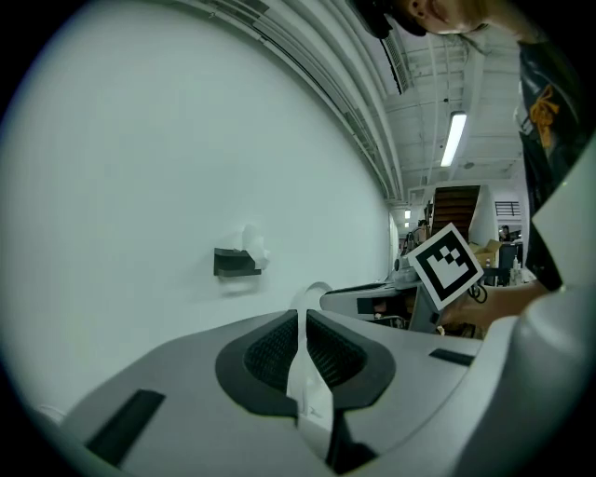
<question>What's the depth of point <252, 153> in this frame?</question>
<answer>56.1 centimetres.</answer>
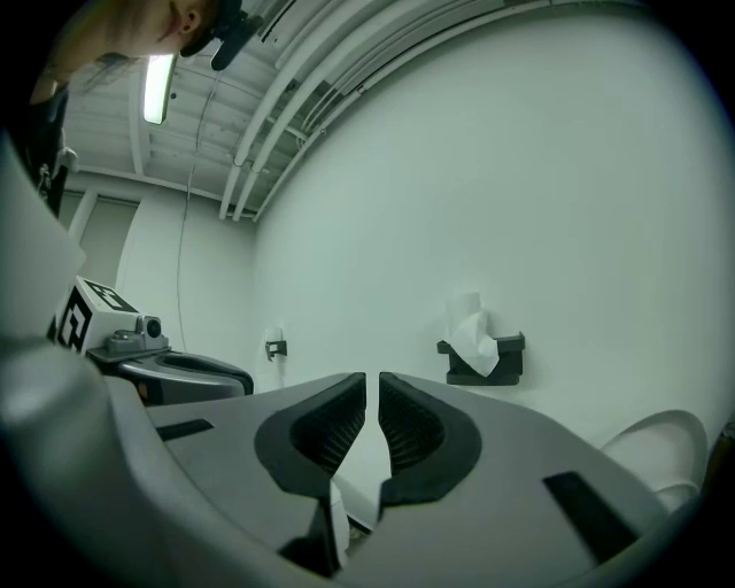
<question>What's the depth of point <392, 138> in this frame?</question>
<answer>58.9 centimetres.</answer>
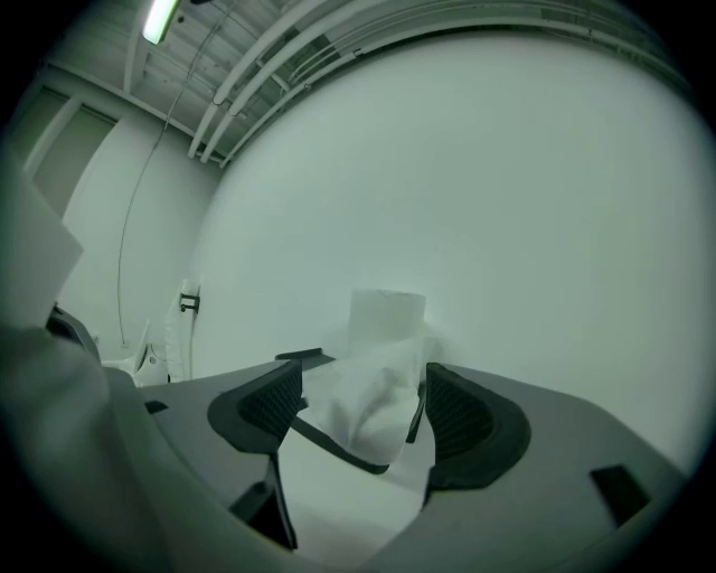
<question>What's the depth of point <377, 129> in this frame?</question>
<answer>31.8 centimetres.</answer>
